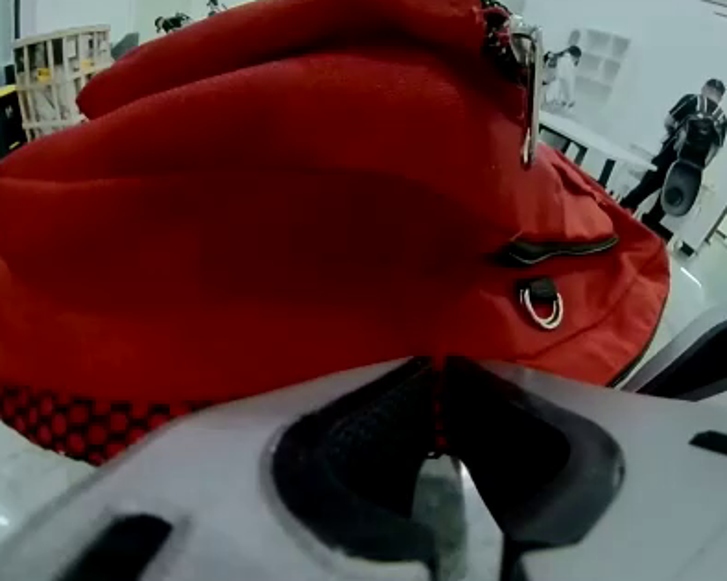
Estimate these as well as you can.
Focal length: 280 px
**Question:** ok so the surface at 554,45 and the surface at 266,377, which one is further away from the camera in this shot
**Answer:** The surface at 554,45.

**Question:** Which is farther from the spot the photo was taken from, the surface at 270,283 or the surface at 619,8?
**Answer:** The surface at 619,8.

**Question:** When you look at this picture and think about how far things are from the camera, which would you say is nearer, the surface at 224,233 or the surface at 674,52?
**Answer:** The surface at 224,233.

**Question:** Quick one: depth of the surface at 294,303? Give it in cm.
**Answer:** 10.9 cm.

